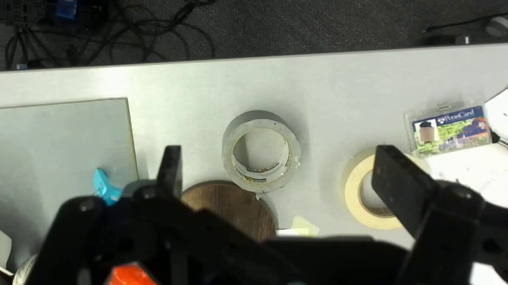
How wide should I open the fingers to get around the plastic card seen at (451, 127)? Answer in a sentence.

Width-wise, the plastic card seen at (451, 127) comes in at 5.6cm.

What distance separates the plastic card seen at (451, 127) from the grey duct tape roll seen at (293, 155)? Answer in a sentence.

distance from the plastic card seen at (451, 127) to the grey duct tape roll seen at (293, 155) is roughly 22.3cm

